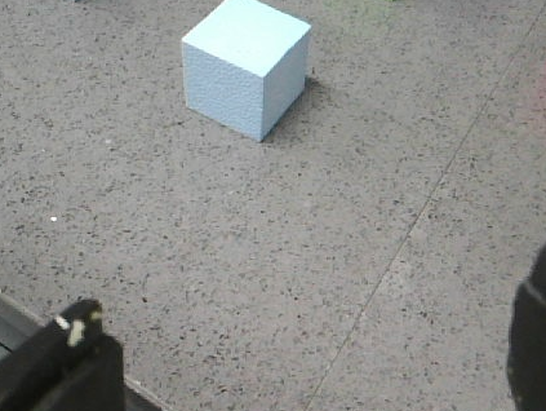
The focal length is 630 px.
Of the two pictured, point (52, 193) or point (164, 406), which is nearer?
point (164, 406)

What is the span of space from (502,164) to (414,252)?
3.89 inches

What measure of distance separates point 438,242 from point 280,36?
15.9 cm

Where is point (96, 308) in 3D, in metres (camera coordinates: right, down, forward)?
(-0.030, 0.017, 0.110)

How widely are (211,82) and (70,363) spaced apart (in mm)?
315

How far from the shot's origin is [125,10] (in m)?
0.484

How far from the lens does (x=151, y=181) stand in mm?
393

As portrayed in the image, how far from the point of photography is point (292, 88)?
1.380 ft

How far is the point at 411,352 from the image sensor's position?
34.0cm

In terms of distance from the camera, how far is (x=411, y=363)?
1.102ft

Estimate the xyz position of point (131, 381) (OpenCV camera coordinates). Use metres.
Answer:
(-0.069, 0.086, 0.322)

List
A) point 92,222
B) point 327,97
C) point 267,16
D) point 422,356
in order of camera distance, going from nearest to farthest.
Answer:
point 422,356
point 92,222
point 267,16
point 327,97

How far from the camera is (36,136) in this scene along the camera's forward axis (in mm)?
407

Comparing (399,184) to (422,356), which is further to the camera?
(399,184)

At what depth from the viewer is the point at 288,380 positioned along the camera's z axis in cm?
32.7

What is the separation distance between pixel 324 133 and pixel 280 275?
112 millimetres

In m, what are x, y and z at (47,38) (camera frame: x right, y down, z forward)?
(-0.162, -0.121, 0.461)

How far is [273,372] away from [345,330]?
4.5cm

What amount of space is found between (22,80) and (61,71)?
0.083ft

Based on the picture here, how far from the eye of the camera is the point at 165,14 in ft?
1.593

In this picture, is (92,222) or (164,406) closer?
(164,406)

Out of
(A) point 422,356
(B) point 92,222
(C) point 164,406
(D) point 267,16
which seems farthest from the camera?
(D) point 267,16

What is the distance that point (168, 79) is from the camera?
445 mm
